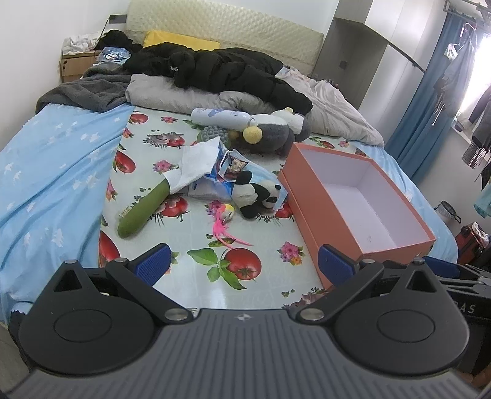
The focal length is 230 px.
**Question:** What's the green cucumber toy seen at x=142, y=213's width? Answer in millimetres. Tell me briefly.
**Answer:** Looks like 36 millimetres.

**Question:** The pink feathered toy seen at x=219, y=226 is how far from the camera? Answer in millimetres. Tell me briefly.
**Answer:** Maybe 461 millimetres.

